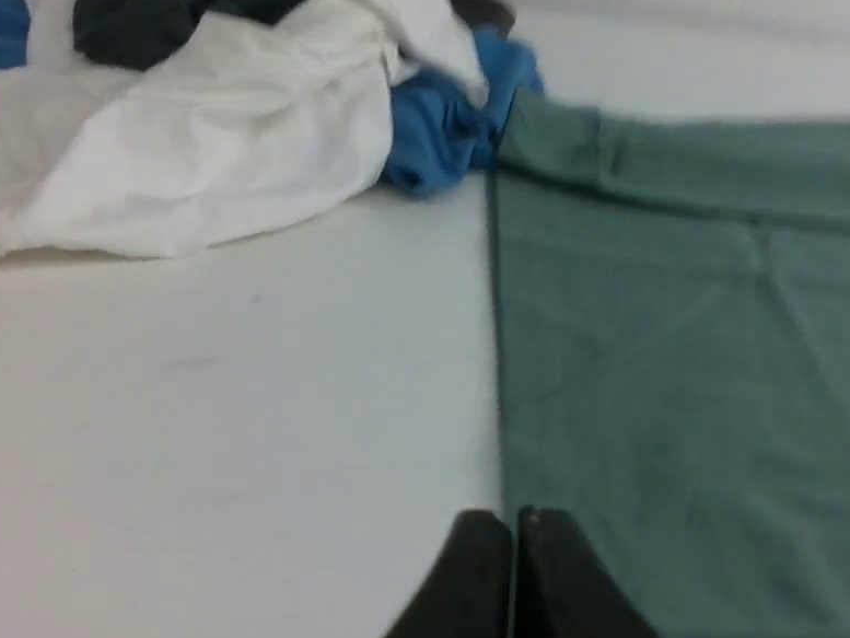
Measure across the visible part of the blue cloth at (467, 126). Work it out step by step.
Real size ≈ 6.2 cm
Endpoints: (427, 69), (493, 164)
Size in pixels = √((493 − 427)² + (164 − 69)²) = 116 px
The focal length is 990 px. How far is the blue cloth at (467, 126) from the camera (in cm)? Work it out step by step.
Distance from the camera = focal length × real size ÷ size in pixels = 990 × 6.2 ÷ 116 = 52.9 cm
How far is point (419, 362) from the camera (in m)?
0.398
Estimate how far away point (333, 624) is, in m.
0.289
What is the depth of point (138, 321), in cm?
39.1
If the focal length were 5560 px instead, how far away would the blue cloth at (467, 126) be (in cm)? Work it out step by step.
Distance from the camera = focal length × real size ÷ size in pixels = 5560 × 6.2 ÷ 116 = 297.2 cm
